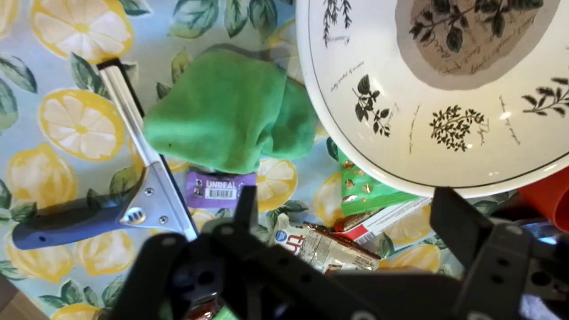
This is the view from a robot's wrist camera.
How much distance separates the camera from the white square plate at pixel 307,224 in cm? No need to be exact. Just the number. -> not in view
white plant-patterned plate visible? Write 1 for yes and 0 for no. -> 1
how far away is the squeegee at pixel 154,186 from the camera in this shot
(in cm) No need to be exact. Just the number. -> 34
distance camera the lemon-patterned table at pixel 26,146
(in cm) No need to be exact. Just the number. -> 32
